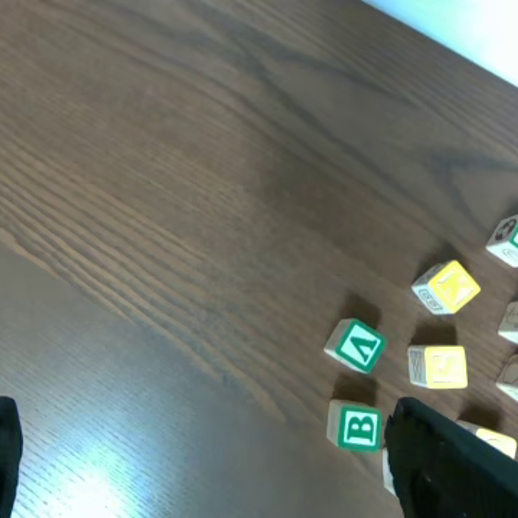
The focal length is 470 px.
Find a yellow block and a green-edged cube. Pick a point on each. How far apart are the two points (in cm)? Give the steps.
Yellow block: pixel (453, 287), depth ≈ 35.1 cm
Green-edged cube: pixel (356, 344), depth ≈ 34.5 cm
Offset in the image plane ≈ 8.7 cm
Depth offset = 35.1 - 34.5 = 0.6 cm
Total distance = sqrt(offset in the image plane^2 + depth offset^2) = sqrt(8.7^2 + 0.6^2) = 8.7 cm
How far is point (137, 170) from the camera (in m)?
0.396
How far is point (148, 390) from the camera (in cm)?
37.0
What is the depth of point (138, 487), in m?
0.359
